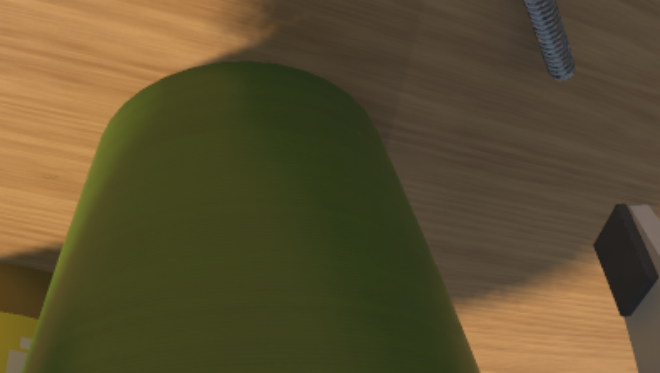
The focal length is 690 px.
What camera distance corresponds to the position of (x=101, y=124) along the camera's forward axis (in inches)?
5.28

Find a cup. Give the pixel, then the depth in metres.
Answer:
[250,347], 0.079 metres

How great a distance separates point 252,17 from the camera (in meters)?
0.120

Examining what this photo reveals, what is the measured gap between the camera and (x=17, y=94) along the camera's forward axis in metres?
0.125

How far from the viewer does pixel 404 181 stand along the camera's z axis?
159mm
